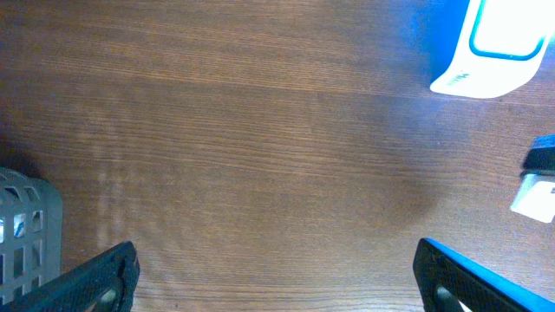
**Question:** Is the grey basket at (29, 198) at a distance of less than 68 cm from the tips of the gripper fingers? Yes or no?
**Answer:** Yes.

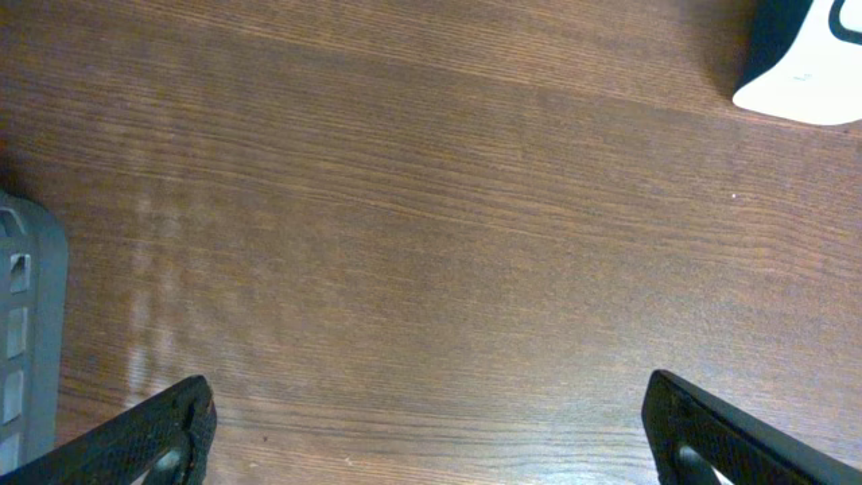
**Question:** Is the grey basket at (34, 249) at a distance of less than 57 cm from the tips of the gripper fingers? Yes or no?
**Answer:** Yes.

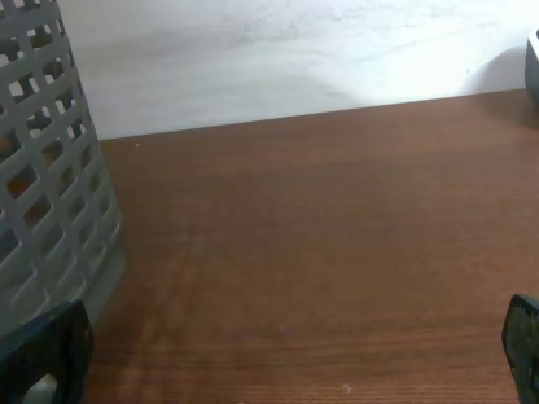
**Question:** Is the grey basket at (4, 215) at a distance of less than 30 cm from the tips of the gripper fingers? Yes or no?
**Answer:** Yes.

